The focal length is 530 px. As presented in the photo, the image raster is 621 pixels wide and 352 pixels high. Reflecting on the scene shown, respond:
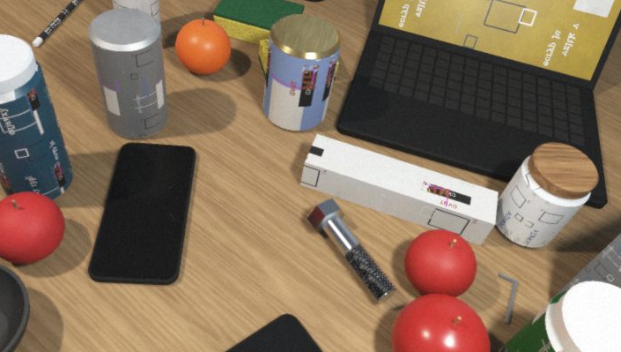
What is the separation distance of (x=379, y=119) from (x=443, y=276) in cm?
22.6

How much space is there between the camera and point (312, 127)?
602 mm

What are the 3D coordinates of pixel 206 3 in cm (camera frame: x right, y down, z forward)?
(-14.6, -24.3, 74.0)

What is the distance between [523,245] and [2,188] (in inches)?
20.17

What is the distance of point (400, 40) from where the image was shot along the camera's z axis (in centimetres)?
72.4

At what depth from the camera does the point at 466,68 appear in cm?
70.2

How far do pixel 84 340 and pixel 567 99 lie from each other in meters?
0.62

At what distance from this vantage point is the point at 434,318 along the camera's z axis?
404mm

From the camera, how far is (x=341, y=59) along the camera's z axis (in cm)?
69.9

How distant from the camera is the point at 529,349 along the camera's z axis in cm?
39.6

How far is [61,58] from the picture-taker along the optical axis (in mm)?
627

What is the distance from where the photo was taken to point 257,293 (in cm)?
47.0

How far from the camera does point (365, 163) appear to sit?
0.54 metres

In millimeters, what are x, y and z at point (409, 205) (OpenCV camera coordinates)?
(97, 29, 527)

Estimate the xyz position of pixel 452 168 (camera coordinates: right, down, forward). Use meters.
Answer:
(0.158, -0.008, 0.600)
